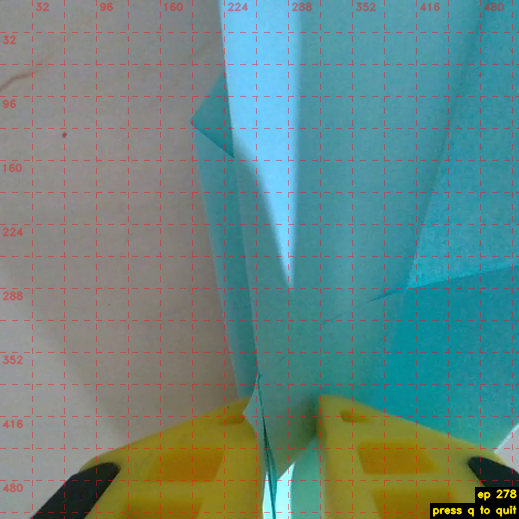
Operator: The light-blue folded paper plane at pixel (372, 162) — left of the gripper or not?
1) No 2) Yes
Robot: 1
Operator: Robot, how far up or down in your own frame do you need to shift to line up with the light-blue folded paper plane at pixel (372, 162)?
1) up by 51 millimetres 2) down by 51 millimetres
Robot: 1
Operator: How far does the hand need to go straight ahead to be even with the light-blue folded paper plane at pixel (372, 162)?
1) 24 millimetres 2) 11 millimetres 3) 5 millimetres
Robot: 1
